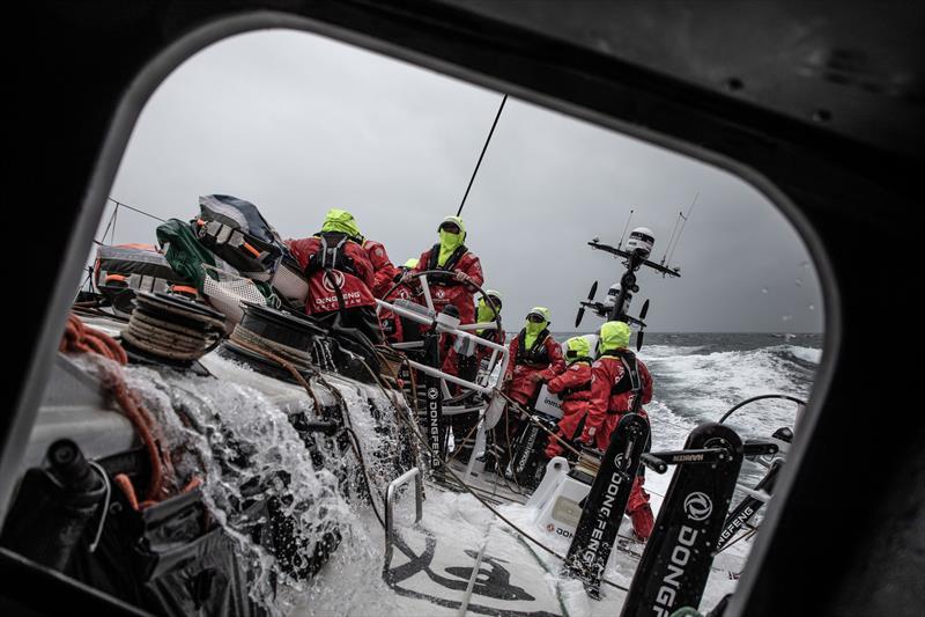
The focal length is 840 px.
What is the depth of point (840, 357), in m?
1.99
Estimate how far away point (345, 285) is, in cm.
541.7
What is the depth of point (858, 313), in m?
1.98
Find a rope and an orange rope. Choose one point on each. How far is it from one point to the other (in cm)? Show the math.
Rope: pixel (496, 511), depth ≈ 427.3 cm
Orange rope: pixel (127, 406), depth ≈ 262.2 cm
Gap in the image plane ≈ 141.1 cm
Depth gap = 427.3 - 262.2 = 165.1 cm
Distance = √(gap in the image plane² + depth gap²) = √(141.1² + 165.1²) = 217.2 cm
